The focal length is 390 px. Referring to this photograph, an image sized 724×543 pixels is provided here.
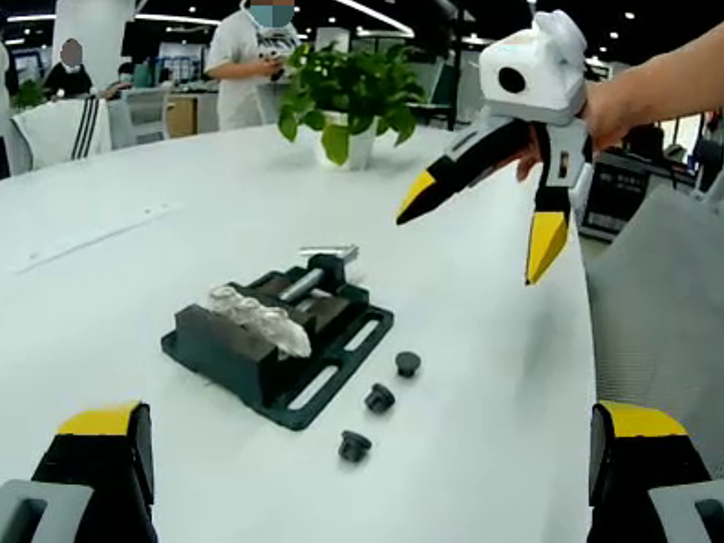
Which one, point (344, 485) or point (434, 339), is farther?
point (434, 339)

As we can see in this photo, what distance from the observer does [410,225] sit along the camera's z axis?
598 mm

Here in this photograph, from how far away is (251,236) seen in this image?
502 millimetres

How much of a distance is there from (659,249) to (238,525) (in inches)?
17.75

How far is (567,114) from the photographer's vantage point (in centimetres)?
24.3

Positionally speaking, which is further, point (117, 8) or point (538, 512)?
point (117, 8)

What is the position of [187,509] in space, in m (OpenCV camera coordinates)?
(-0.093, 0.130, 0.164)

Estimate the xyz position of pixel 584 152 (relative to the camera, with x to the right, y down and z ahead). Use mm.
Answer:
(172, -89, 252)

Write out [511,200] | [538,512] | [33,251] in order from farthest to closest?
[511,200]
[33,251]
[538,512]

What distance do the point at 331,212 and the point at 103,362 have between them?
0.43m

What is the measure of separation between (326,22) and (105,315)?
589.2cm

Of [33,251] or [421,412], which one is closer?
[421,412]

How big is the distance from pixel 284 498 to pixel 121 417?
0.434ft

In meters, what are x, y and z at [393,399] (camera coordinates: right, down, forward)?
(0.021, 0.086, 0.250)

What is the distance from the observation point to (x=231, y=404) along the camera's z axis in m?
0.24

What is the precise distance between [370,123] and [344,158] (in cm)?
9.4

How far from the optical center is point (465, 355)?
0.32 metres

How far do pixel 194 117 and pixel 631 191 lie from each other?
4.10m

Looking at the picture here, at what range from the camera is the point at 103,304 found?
317 mm

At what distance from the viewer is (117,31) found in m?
3.14

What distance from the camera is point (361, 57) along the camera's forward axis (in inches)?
28.90

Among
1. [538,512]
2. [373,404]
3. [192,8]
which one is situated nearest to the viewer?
[538,512]

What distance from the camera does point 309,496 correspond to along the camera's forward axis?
0.614 feet
